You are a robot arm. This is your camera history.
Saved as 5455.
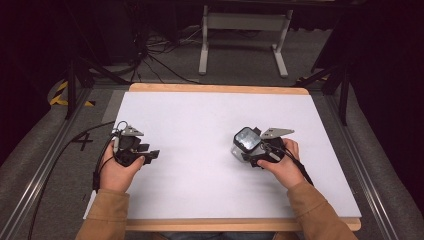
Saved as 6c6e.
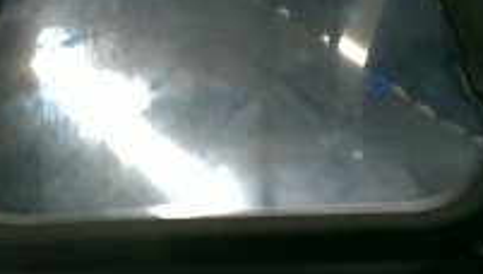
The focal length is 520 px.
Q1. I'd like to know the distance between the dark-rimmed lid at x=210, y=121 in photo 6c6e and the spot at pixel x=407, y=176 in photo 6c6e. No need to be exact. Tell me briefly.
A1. Looks like 0.02 m.

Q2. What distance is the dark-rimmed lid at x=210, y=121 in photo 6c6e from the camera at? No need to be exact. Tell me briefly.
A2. It's about 0.06 m away.

